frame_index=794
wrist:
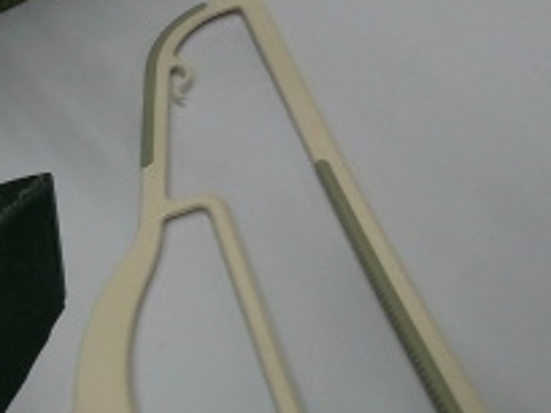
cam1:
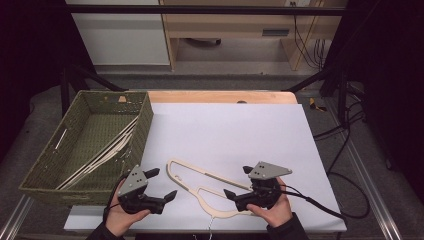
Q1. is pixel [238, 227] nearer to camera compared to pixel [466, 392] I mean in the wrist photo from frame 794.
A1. no

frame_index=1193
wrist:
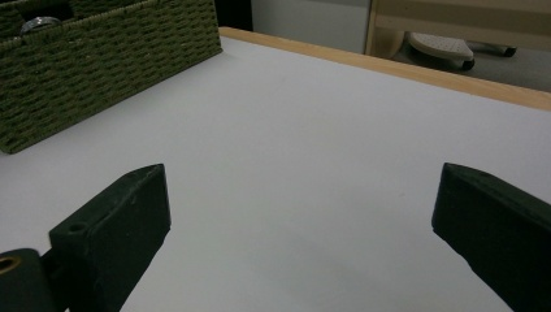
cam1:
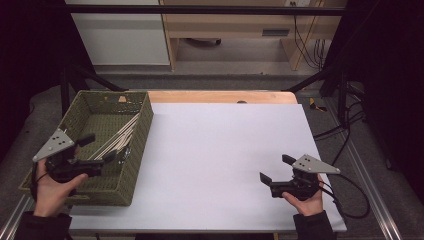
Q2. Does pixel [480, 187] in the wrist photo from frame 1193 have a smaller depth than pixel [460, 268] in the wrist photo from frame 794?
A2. yes

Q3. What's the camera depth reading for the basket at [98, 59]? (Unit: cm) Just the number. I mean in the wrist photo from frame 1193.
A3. 39.0

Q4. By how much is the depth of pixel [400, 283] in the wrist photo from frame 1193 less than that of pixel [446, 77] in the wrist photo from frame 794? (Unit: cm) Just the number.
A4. 8.2

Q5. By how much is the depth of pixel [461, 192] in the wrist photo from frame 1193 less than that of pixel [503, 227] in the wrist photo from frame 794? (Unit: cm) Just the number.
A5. 15.3

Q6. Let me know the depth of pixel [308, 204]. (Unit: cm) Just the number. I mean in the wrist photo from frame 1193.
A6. 26.3

